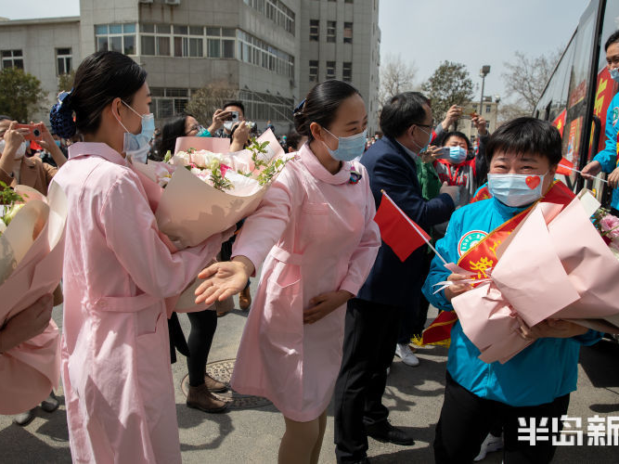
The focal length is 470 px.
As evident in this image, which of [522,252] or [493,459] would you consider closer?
[522,252]

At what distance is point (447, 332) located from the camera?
2.30 m

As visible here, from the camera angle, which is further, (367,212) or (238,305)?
(238,305)

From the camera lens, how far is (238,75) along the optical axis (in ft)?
109

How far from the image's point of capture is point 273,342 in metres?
2.19

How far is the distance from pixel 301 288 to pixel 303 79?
49.0m

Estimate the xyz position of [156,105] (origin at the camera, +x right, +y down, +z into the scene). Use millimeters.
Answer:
(-10531, -8721, 32601)

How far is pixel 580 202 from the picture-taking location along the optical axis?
5.55ft

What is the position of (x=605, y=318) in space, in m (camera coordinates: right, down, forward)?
(1.07, 0.31, 1.67)

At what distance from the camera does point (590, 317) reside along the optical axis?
5.57ft

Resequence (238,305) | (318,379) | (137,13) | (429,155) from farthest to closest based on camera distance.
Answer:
1. (137,13)
2. (238,305)
3. (429,155)
4. (318,379)

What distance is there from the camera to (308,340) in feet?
7.50

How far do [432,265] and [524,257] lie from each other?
0.72 meters

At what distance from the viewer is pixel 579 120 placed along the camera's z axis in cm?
518

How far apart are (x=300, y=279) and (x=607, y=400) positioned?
300 centimetres

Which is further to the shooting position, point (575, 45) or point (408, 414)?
point (575, 45)

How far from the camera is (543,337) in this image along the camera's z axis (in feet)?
6.09

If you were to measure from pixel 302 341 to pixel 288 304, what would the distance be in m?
0.19

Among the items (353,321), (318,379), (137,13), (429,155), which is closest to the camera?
(318,379)

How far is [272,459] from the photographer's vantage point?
2.93 metres

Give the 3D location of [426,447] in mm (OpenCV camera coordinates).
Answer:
(768, 1417, 3057)

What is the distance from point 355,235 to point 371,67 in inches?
2208

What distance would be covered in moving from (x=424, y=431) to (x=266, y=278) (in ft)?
6.00
